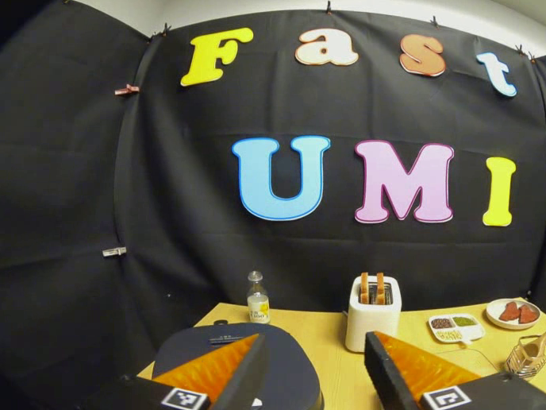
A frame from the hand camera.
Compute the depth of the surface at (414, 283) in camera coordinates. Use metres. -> About 0.716 m
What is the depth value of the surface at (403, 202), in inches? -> About 29.0 in
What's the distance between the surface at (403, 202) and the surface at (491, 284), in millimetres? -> About 508 mm
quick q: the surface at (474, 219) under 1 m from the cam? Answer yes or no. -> Yes
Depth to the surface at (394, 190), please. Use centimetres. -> About 74.3 cm
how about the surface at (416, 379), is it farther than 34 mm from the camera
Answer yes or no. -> Yes
